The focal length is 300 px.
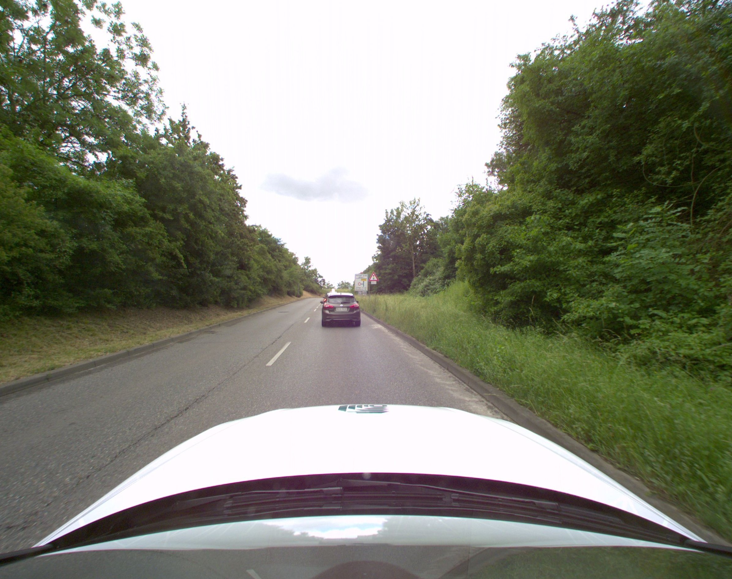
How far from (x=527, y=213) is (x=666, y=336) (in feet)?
15.8

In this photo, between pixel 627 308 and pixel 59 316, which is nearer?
pixel 627 308

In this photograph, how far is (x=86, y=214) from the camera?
8259 millimetres

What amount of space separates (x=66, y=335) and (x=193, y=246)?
750 cm

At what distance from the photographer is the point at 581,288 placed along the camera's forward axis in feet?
21.4

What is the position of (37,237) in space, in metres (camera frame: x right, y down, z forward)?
(-7.17, -1.10, 6.34)

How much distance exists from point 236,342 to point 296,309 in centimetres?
1675

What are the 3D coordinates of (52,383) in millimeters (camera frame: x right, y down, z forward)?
(-5529, 1625, 5113)

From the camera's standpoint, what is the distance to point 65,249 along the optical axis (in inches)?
296

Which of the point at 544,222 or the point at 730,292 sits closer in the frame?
the point at 730,292

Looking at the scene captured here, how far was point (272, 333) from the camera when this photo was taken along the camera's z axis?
11.3m

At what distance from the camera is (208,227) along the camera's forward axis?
13.2 metres

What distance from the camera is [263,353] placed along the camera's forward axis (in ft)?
25.1

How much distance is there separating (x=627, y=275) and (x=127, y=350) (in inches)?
423

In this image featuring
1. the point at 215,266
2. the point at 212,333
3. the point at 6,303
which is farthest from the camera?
the point at 215,266

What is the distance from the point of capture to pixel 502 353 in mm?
4810

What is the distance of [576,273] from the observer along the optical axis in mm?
6339

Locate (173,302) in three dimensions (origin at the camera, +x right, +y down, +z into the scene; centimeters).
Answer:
(-943, 63, 1440)

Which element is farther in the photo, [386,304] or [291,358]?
[386,304]

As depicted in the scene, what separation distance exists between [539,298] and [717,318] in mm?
3316

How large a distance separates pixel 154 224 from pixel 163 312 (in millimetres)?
4591

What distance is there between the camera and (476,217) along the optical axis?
8321mm

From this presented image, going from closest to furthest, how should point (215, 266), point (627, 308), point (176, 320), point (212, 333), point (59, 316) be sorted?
point (627, 308) → point (59, 316) → point (212, 333) → point (176, 320) → point (215, 266)
